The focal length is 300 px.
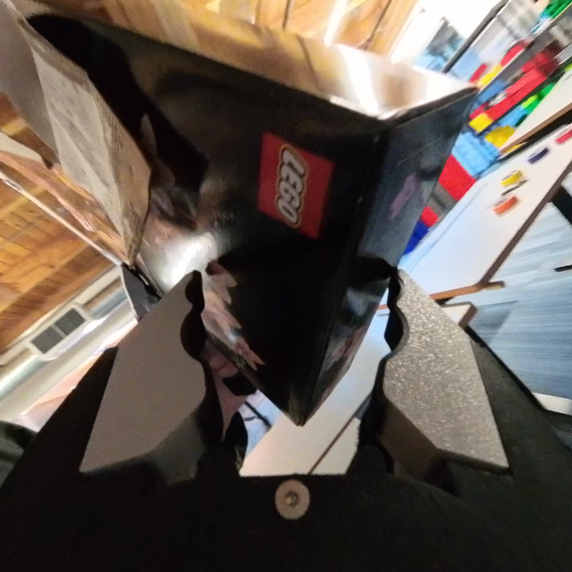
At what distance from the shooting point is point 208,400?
0.240 ft

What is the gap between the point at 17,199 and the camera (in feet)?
8.435

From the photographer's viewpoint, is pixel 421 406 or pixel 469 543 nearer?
pixel 469 543

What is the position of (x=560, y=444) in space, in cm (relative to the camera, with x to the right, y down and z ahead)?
(5.7, 3.3, 5.9)

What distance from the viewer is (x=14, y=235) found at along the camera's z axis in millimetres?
3217

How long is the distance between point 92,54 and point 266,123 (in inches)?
4.08

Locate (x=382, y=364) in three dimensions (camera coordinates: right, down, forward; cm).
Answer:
(2.6, 2.1, 7.9)

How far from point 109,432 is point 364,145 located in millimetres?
85

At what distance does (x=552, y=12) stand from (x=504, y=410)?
5681 mm

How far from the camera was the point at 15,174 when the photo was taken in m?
2.484

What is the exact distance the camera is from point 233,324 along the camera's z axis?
6.28 inches

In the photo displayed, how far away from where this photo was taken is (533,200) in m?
1.098

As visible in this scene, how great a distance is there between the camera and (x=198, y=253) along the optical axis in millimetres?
152

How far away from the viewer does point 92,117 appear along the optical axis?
14.9 centimetres

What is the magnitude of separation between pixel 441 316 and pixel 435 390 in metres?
0.033

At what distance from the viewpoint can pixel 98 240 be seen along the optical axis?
3.433 meters

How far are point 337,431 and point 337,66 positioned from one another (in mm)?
1065

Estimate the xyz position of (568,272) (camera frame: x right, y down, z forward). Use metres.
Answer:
(1.740, -0.077, 1.763)

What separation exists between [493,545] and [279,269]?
0.288ft
